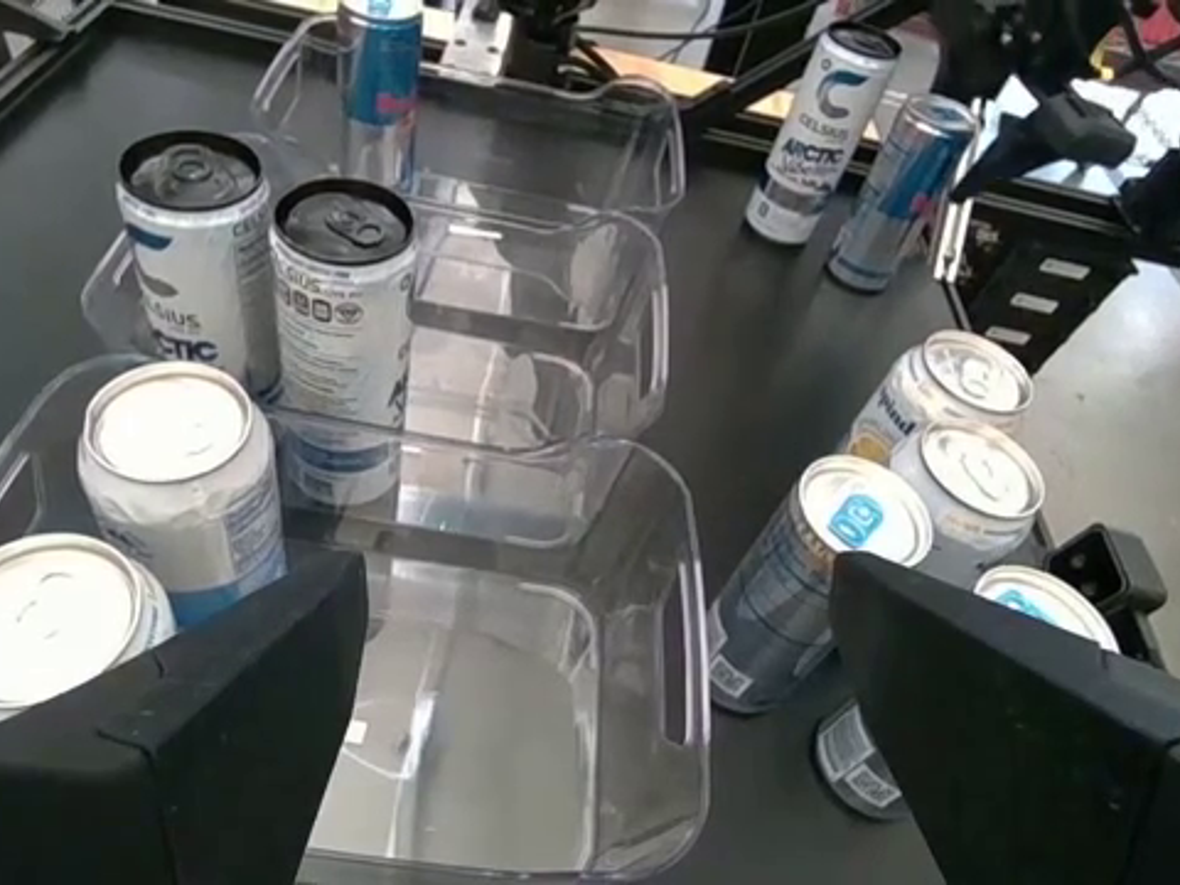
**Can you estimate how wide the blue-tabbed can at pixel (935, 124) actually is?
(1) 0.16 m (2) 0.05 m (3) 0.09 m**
(2) 0.05 m

